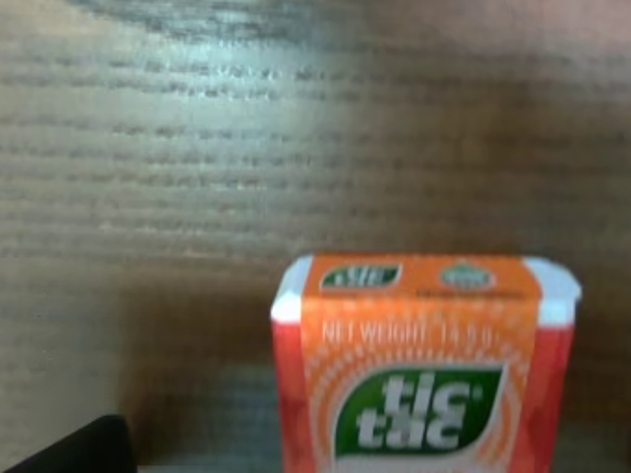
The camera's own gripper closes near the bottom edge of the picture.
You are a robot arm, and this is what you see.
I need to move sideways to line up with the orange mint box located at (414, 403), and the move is 0.6 centimetres to the right.
